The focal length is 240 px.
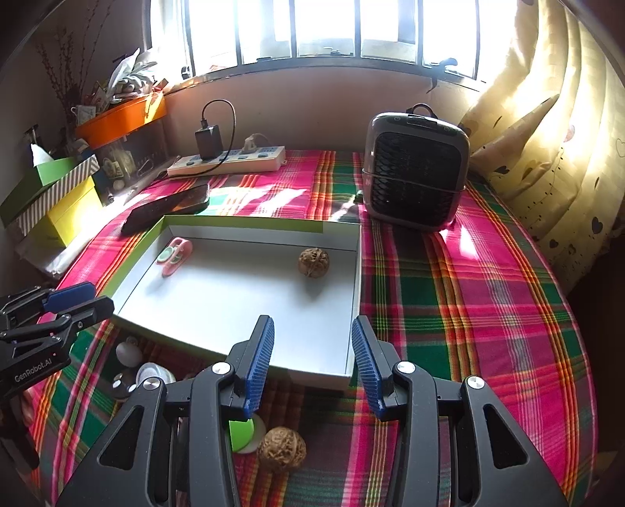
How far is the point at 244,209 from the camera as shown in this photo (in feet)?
1.03

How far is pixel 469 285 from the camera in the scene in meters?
0.21

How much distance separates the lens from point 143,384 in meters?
0.06

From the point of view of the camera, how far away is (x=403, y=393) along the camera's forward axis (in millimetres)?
69

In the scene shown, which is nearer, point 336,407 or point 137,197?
point 336,407

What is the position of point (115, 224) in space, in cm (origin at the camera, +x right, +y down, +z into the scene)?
(-35.6, -6.9, 32.9)

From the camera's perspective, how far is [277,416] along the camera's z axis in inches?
5.42

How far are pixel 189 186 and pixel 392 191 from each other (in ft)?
1.20

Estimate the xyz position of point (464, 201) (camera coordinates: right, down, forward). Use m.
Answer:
(0.257, -0.102, 0.335)

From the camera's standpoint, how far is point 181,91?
17.83 inches

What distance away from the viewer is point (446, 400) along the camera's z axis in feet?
0.20

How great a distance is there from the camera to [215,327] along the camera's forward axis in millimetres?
188

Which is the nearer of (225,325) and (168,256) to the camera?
(225,325)

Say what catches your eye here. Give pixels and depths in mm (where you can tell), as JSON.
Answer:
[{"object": "green disc", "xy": [241, 435], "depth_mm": 104}, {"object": "curtain", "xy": [547, 137]}, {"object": "grey heater", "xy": [416, 176], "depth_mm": 222}]

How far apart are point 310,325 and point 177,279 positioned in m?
0.15

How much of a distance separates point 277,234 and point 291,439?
192mm

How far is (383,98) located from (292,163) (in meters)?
0.25
